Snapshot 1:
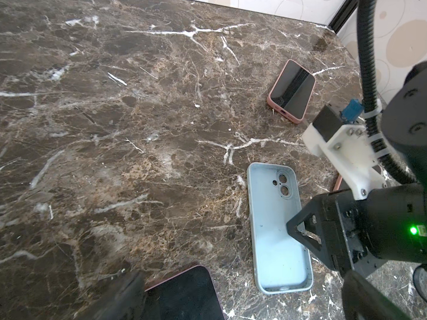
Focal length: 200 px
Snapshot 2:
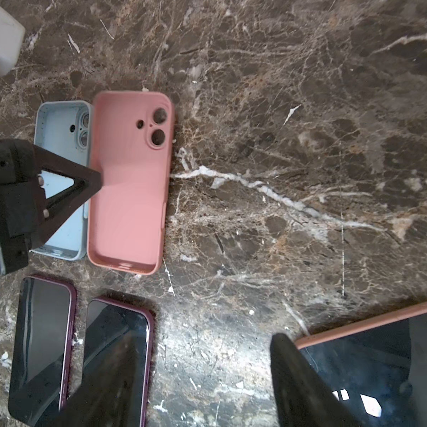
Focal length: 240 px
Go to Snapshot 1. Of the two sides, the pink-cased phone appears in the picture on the right.
